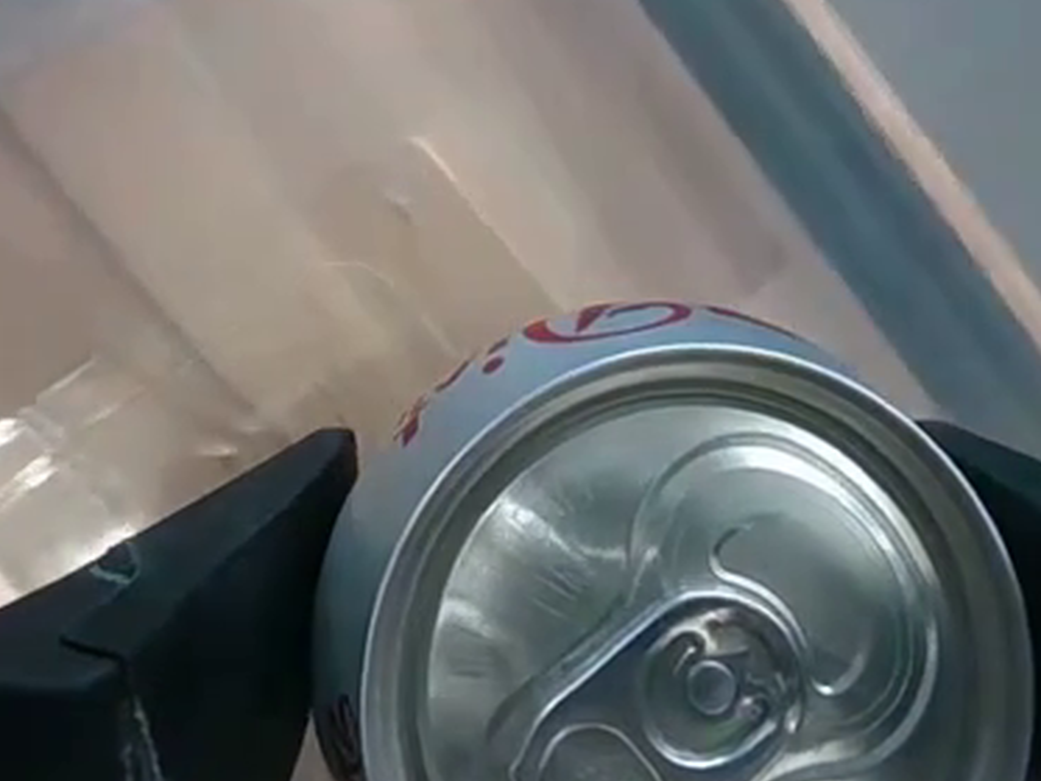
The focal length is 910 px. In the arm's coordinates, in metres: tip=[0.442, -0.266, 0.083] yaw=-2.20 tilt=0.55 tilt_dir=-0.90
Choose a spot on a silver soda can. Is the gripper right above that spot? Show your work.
Silver soda can: pixel (687, 578)
Spot straight below the gripper: (653, 479)
Offset right in the picture ~ -0.004 m
Offset up in the picture ~ -0.009 m
Picture right, in the arm's axes = (cos(yaw), sin(yaw)) = (cos(-2.20), sin(-2.20)) = (-0.589, -0.808)
Picture up, in the arm's axes = (-sin(yaw), cos(yaw)) = (0.808, -0.589)
Move = offset right * picture right + offset up * picture up = -0.004 * (-0.589, -0.808) + (-0.009) * (0.808, -0.589) = (-0.005, 0.009) m
Target = tip + move = (0.442, -0.266) + (-0.005, 0.009) = (0.437, -0.257) m
Distance to move = sqrt((-0.005)**2 + 0.009**2) = 0.010 m
Lined up (within 0.02 m)? 0.010 < 0.02, so yes
